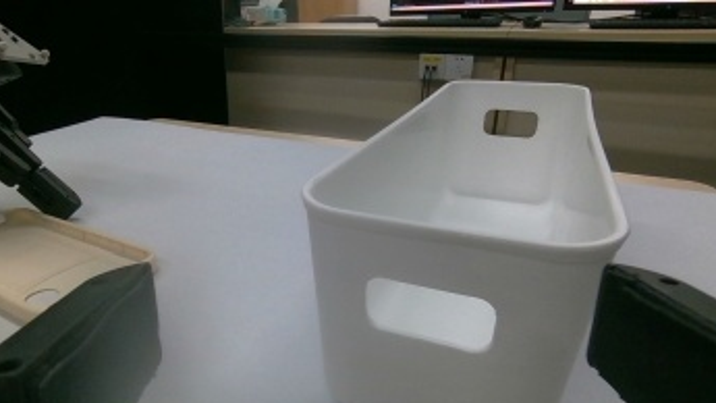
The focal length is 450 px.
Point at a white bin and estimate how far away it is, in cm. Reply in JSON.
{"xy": [501, 271], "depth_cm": 12.3}
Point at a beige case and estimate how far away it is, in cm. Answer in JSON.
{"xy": [19, 256], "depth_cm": 31.0}
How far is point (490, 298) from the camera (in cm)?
12.9
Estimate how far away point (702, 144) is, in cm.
128.7
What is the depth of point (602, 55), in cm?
97.3
